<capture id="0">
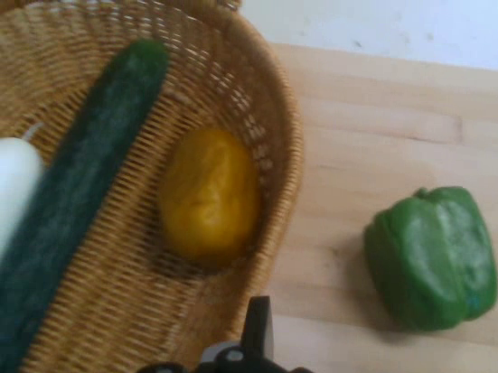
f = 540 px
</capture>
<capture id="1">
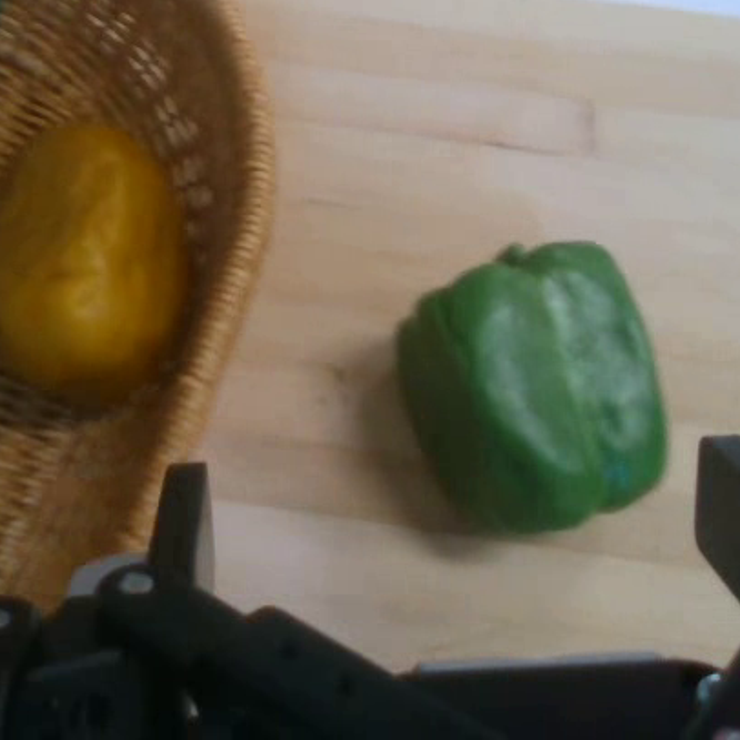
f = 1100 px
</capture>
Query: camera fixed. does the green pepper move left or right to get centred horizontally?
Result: left
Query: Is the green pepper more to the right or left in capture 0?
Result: right
